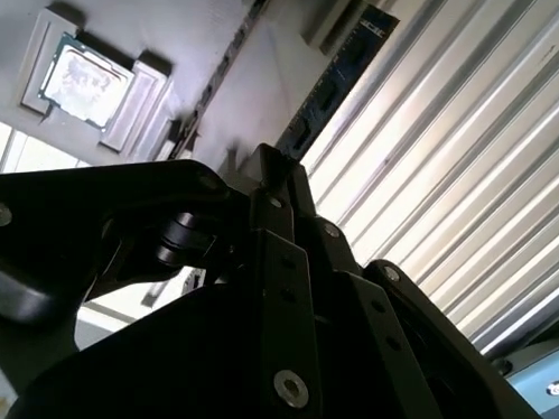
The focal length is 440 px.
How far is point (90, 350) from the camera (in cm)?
6.5
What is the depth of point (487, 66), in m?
0.24
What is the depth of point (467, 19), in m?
0.23
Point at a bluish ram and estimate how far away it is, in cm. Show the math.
Location: (341, 74)
Endpoints: (285, 153), (384, 12)
Apparent size = √((384 − 285)² + (153 − 12)²) = 172 px
Real size ≈ 5.4 cm
Distance = focal length × real size / apparent size = 440 × 5.4 / 172 = 13.8 cm
